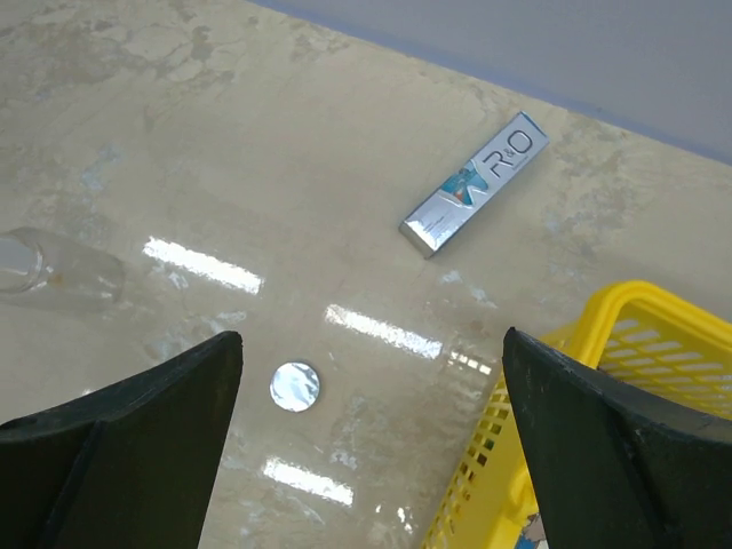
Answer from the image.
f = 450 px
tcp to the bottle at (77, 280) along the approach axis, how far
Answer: About 21.8 centimetres.
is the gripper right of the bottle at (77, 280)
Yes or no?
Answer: Yes.
